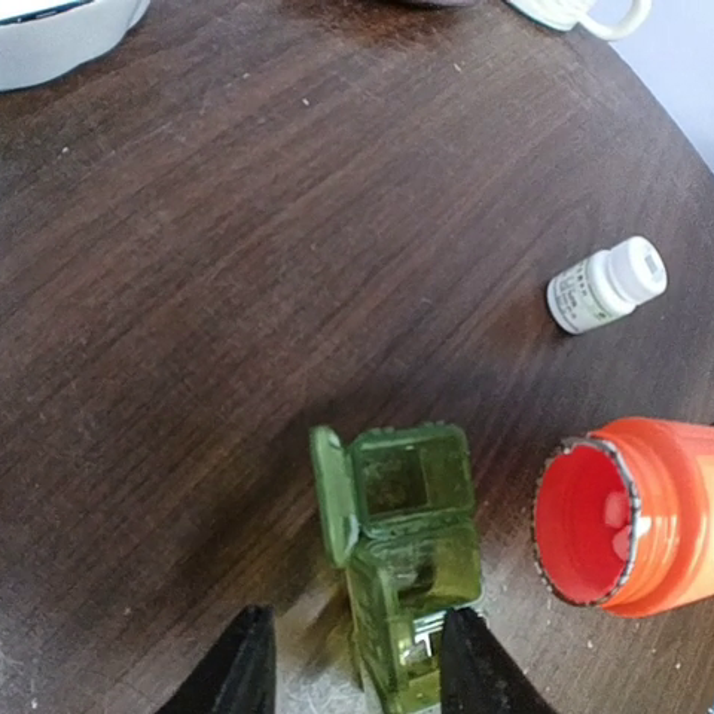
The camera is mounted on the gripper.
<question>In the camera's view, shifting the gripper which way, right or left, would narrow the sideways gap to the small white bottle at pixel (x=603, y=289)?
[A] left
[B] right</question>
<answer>B</answer>
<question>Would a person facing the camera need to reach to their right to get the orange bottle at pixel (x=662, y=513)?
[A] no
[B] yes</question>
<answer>A</answer>
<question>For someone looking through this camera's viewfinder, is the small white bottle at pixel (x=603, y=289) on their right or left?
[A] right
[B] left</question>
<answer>A</answer>
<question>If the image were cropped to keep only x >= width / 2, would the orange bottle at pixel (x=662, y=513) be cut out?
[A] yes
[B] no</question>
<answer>B</answer>
